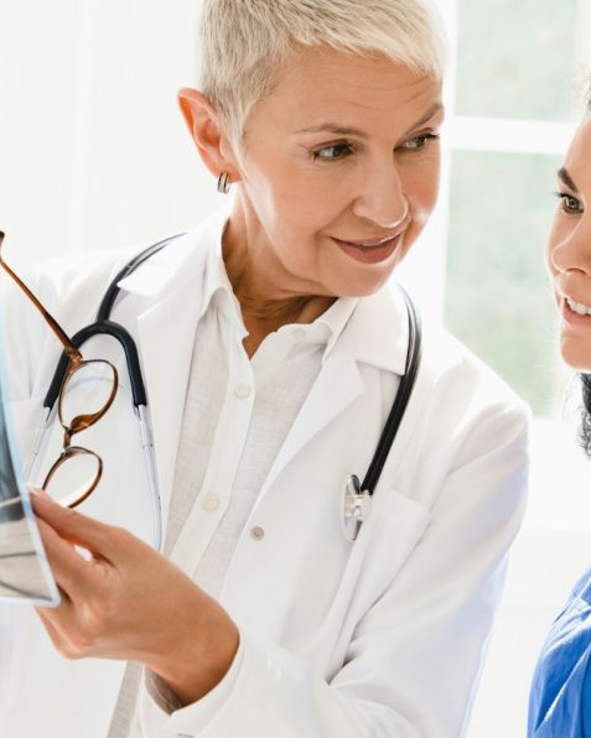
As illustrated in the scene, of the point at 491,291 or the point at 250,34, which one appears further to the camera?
the point at 491,291

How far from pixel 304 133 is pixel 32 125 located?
1740 mm

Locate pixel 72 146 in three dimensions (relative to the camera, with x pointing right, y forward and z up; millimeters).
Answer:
(-443, 3065, 441)

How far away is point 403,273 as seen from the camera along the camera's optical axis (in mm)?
3380

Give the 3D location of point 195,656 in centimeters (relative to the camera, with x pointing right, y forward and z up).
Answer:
(-8, 115, -22)

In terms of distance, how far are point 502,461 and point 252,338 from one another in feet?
0.95

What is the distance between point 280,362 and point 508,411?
0.22m

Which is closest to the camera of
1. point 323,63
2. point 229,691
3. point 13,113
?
point 229,691

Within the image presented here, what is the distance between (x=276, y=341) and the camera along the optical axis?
1.50 m

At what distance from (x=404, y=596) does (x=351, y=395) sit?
20cm

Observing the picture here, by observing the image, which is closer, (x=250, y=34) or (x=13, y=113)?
(x=250, y=34)

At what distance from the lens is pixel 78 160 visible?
3.07m

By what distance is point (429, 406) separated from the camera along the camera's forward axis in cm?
147

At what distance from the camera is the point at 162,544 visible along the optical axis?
1380mm

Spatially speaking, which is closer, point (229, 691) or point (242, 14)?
point (229, 691)

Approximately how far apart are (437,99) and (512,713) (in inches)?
84.8

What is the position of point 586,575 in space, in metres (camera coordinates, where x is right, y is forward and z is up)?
(0.28, 1.50, -0.20)

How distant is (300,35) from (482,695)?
220cm

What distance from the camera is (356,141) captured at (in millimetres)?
1420

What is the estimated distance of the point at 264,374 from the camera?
58.6 inches

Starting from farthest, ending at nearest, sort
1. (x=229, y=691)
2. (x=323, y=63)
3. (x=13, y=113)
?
(x=13, y=113) → (x=323, y=63) → (x=229, y=691)

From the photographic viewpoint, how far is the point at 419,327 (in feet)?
5.05

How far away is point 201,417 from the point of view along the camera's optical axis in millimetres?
1472
